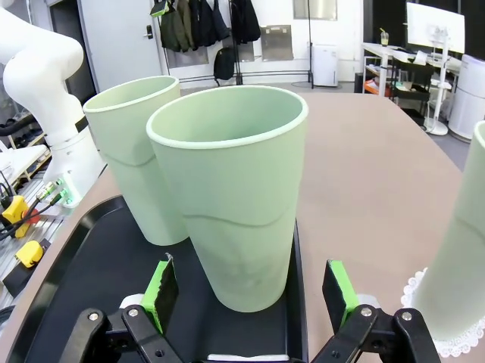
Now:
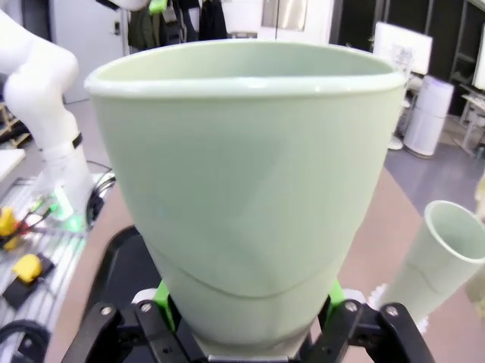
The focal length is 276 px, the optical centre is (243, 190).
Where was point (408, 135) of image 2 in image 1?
[452, 119]
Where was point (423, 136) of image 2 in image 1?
[467, 119]
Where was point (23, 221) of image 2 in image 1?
[32, 208]
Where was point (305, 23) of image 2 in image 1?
[337, 11]
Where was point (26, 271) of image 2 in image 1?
[26, 257]
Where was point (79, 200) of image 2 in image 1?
[88, 185]
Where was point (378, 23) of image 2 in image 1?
[409, 4]
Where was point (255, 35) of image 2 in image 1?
[288, 28]
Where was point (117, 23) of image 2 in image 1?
[148, 26]
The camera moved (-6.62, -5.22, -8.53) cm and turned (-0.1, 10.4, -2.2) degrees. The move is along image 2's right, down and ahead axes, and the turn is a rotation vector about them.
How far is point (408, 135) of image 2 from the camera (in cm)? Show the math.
In image 1: (452, 119)
Lens distortion: too large to triangulate
Depth ~ 260.5 cm
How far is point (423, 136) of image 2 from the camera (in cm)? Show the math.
In image 1: (467, 119)
Lens distortion: too large to triangulate
Depth ~ 241.2 cm
